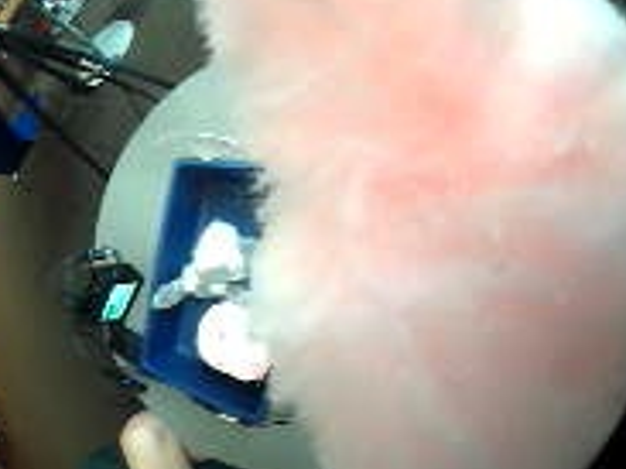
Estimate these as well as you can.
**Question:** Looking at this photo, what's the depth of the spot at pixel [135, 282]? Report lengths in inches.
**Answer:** roughly 18.2 in

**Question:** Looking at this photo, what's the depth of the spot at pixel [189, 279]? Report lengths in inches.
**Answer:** roughly 16.0 in

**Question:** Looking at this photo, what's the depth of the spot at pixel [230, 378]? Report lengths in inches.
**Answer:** roughly 18.0 in

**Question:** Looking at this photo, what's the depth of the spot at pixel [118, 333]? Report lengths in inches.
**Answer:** roughly 18.2 in

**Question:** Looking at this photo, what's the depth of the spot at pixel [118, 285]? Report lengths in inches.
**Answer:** roughly 16.8 in

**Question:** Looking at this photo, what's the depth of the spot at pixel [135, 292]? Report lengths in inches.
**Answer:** roughly 18.6 in

